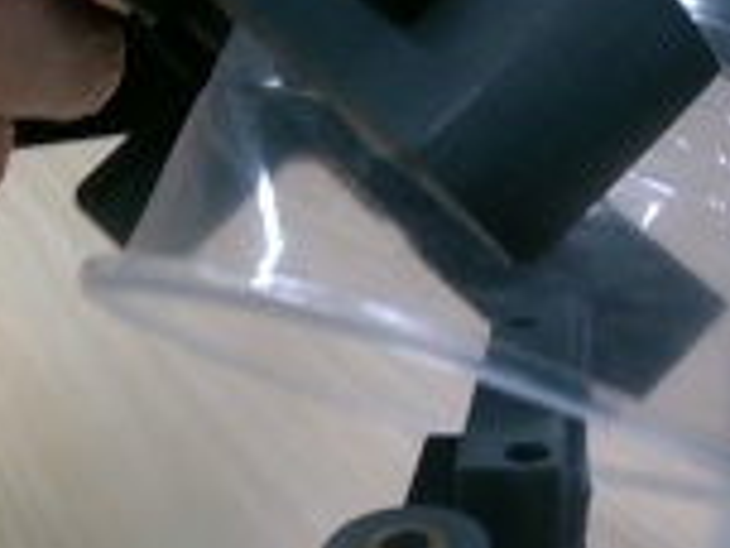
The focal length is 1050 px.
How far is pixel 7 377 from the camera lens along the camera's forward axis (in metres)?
0.354

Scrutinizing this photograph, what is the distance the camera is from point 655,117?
0.220 ft

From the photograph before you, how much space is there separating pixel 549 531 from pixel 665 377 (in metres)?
0.019

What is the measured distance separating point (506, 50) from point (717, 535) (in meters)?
0.197

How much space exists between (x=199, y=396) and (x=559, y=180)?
0.287 metres

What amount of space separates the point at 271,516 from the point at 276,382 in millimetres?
65

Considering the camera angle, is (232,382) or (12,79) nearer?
(12,79)

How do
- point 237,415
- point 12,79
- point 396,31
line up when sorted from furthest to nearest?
point 237,415, point 12,79, point 396,31

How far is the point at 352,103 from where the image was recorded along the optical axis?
67 millimetres

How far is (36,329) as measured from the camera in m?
0.379

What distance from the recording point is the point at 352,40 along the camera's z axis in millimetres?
68

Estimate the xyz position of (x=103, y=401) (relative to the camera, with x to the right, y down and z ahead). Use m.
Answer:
(-0.077, 0.039, 0.341)

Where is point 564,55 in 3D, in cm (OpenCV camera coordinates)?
(1.2, -1.3, 6.4)

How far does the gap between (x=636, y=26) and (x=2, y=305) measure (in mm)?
357

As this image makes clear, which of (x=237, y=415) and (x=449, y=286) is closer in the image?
(x=449, y=286)

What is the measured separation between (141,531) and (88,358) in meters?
0.090

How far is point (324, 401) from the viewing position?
1.111ft

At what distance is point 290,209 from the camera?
8.5 cm

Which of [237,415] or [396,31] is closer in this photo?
[396,31]

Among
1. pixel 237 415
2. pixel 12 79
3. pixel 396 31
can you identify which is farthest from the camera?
pixel 237 415

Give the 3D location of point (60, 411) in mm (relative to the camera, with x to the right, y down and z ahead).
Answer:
(-88, 41, 336)

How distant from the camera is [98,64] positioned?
6.37 inches

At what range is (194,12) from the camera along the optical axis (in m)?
0.156
